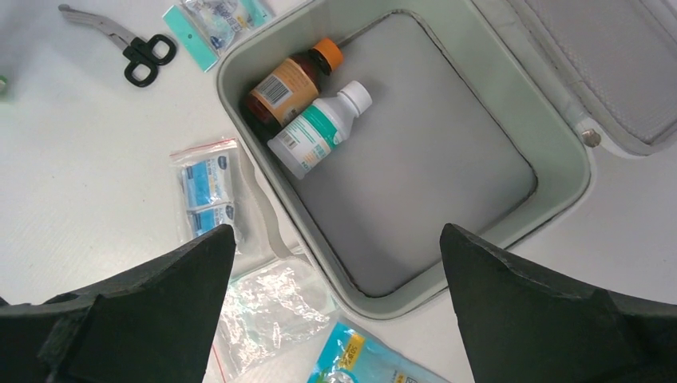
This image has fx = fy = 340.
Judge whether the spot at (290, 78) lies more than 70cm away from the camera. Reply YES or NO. NO
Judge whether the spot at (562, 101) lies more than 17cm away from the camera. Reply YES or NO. YES
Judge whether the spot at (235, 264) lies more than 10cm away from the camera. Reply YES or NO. YES
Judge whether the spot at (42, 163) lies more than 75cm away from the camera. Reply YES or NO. NO
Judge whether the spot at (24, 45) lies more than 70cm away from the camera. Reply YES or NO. NO
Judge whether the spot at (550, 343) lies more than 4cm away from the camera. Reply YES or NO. YES
